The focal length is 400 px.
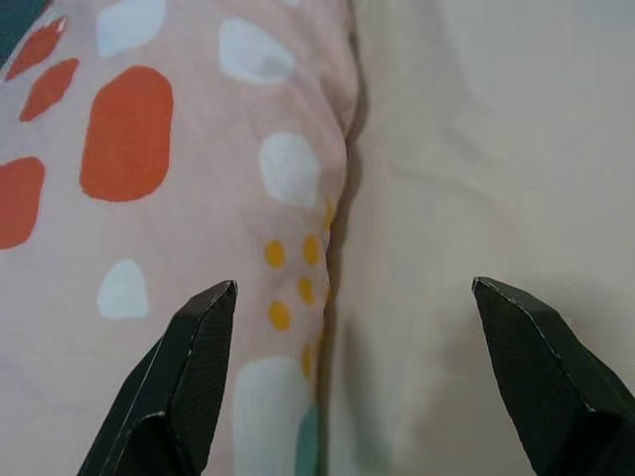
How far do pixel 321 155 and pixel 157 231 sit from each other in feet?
0.309

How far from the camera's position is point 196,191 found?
0.178m

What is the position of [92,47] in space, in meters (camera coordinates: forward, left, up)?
(0.199, 0.112, 0.092)

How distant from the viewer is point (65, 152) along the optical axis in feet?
0.593

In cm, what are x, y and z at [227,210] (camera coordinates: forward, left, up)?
(17.8, 4.0, 0.9)

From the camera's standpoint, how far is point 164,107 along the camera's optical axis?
0.615 ft

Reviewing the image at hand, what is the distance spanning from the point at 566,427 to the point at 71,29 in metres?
0.265

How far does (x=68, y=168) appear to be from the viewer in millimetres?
178

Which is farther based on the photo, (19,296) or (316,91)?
(316,91)

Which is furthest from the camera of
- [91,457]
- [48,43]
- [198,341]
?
[48,43]

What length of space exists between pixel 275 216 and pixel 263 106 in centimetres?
5.8

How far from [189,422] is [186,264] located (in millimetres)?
101

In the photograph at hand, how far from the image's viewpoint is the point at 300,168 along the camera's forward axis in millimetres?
202

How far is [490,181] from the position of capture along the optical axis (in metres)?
0.200

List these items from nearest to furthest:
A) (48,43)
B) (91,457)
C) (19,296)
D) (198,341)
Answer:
(91,457) < (198,341) < (19,296) < (48,43)

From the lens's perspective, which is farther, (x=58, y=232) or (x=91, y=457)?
(x=58, y=232)

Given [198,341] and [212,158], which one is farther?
[212,158]

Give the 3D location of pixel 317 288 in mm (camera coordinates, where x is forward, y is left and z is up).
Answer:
(214, 0, -30)

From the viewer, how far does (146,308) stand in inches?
6.28

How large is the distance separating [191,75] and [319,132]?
0.070m

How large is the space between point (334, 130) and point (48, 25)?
173 millimetres

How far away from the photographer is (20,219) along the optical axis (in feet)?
0.563

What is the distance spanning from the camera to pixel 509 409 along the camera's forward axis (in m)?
0.091
